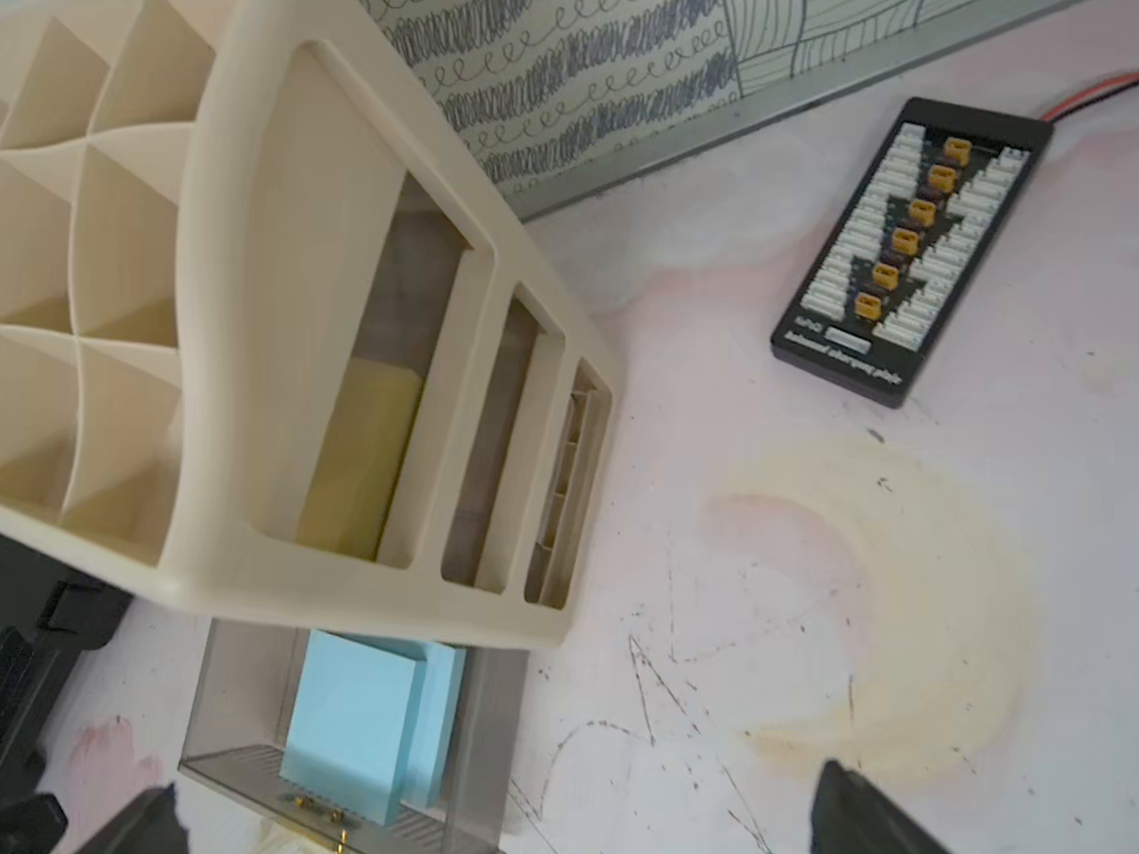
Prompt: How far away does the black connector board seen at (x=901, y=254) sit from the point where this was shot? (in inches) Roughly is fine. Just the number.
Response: 13

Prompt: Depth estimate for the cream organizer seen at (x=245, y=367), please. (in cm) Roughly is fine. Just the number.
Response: 16

